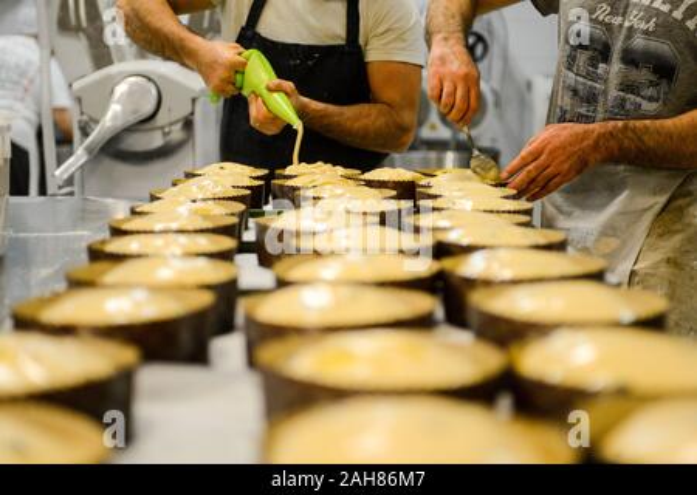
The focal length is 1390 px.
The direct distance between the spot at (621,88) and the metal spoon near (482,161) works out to 0.24 meters.
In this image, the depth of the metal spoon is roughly 2.18 meters.
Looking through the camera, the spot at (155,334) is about 1.31 meters away.
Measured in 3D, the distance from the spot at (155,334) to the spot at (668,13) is 1.07 meters.
